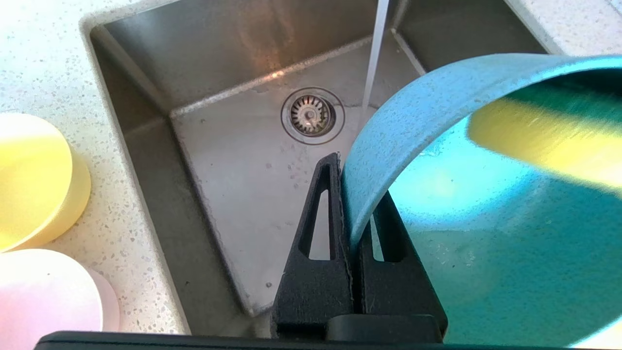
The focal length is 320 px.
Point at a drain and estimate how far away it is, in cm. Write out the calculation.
Pixel: (312, 113)
Edge pixels: (281, 115), (344, 115)
Size in pixels = 344 − 281 = 63 px
True size ≈ 12.0 cm
Distance from the camera = focal length × true size / size in pixels = 320 × 12.0 / 63 = 61.0 cm
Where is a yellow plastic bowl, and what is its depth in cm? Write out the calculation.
Pixel: (44, 171)
Edge pixels: (45, 121), (45, 243)
Size in pixels = 243 − 121 = 122 px
True size ≈ 10.4 cm
Distance from the camera = focal length × true size / size in pixels = 320 × 10.4 / 122 = 27.3 cm
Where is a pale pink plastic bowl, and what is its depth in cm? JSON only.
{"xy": [50, 294], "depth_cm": 25.5}
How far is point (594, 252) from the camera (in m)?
0.14
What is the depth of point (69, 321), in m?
0.25
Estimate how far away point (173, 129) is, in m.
0.56
